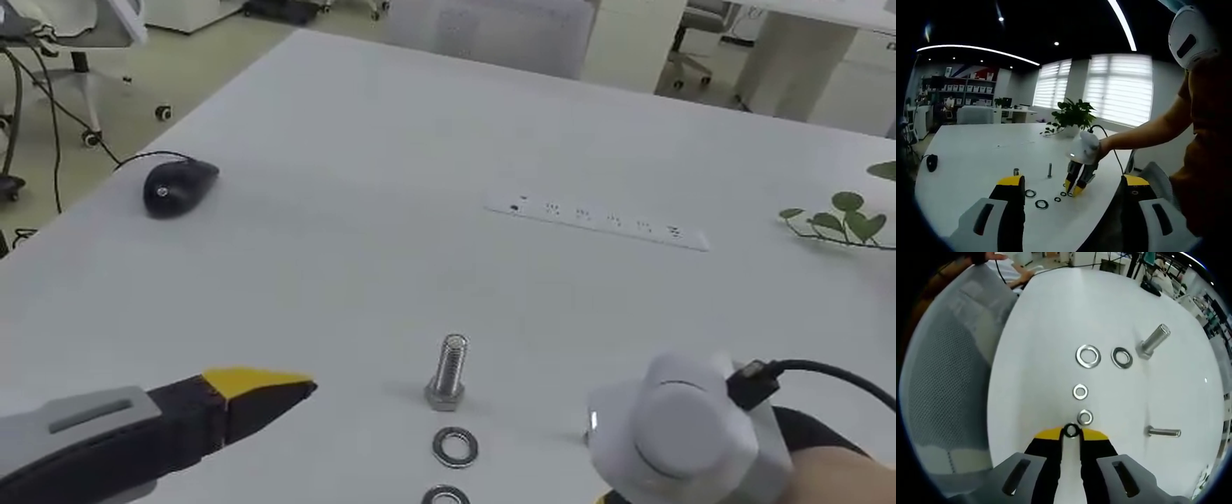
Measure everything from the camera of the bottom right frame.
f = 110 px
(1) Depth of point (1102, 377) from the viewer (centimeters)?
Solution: Around 14.0cm.
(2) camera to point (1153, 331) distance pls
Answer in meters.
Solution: Around 0.169m.
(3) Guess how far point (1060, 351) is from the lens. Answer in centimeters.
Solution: Around 15.2cm.
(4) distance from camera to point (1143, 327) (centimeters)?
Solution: Around 17.1cm.
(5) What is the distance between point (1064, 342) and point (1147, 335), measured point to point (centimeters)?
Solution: Around 16.3cm.
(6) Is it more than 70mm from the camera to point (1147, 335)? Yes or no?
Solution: Yes.
